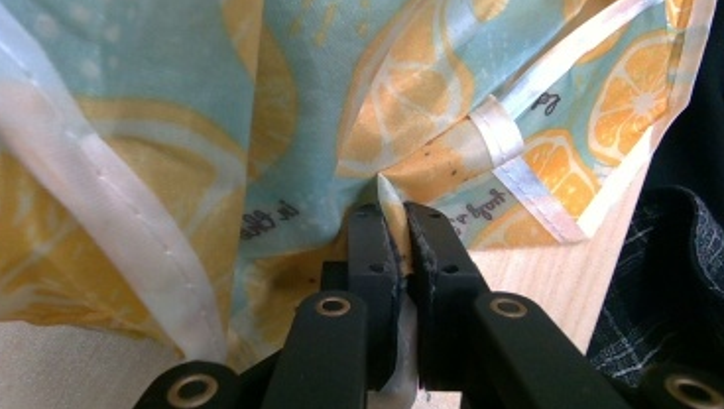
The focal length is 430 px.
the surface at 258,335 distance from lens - 8.9 centimeters
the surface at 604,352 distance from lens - 16.8 centimeters
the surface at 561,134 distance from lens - 11.6 centimeters
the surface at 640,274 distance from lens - 17.9 centimeters
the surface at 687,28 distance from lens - 13.4 centimeters
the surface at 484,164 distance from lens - 10.0 centimeters
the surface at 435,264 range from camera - 7.6 centimeters
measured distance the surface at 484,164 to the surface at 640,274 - 12.4 centimeters
